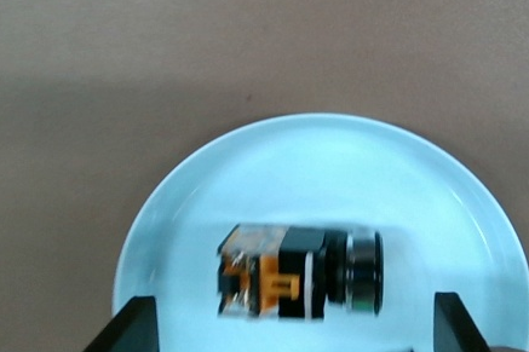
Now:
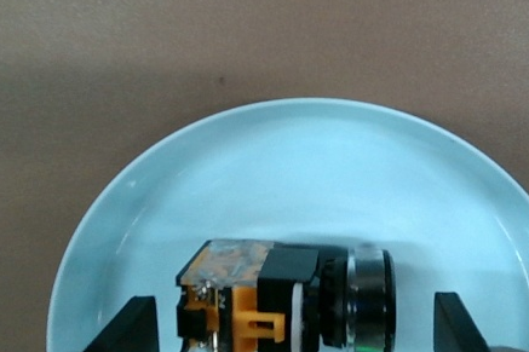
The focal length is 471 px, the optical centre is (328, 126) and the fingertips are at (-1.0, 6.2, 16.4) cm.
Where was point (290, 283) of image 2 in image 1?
[304, 252]
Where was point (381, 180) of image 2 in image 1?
[374, 177]
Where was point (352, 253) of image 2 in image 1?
[351, 233]
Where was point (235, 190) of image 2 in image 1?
[259, 185]
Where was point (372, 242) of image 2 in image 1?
[366, 225]
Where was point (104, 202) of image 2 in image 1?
[159, 194]
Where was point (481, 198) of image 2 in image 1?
[453, 193]
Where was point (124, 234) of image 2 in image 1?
[172, 218]
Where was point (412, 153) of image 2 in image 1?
[398, 156]
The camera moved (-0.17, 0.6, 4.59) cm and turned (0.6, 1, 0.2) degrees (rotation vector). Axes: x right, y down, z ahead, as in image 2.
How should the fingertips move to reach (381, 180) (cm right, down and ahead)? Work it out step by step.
In image 1: (374, 177)
Lens distortion: small
With the camera's turn undone = (374, 177) rotated by (-0.6, -1, -0.2) degrees = (366, 182)
Parallax in x = 366 - 381 = -15 px
Pixels from centre = 366 - 328 = 38 px
Depth = (focal length * move right - pixels from centre * move ahead) / parallax = (471 * (-0.17) - 38 * 4.59) / (-15) = (-80.07 - 174.42) / (-15) = -254.49 / (-15) = 17.0 cm
Right of the camera = (x - centre x) * depth / focal length = (381 - 328) * 17.0 / 471 = 1.9 cm
Down from the camera = (y - centre y) * depth / focal length = (180 - 126) * 17.0 / 471 = 1.9 cm
Offset = (right, down, depth) - fingertips = (1.9, 1.9, 17.0) - (-1.0, 6.2, 16.4) = (2.9, -4.3, 0.6) cm
Is that point where the fingertips would close? no
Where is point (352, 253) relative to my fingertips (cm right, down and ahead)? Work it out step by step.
In image 1: (351, 233)
Lens distortion: small
With the camera's turn undone = (351, 233) rotated by (-0.6, -1, -0.2) degrees = (343, 238)
Parallax in y = 238 - 253 = -15 px
Pixels from centre = 238 - 126 = 112 px
Depth = (focal length * move down - pixels from centre * move ahead) / parallax = (471 * 0.6 - 112 * 4.59) / (-15) = (282.6 - 514.08) / (-15) = -231.48 / (-15) = 15.4 cm
Right of the camera = (x - centre x) * depth / focal length = (352 - 328) * 15.4 / 471 = 0.8 cm
Down from the camera = (y - centre y) * depth / focal length = (253 - 126) * 15.4 / 471 = 4.2 cm
Offset = (right, down, depth) - fingertips = (0.8, 4.2, 15.4) - (-1.0, 6.2, 16.4) = (1.8, -2.0, -1.0) cm
Is that point where the fingertips would close? no
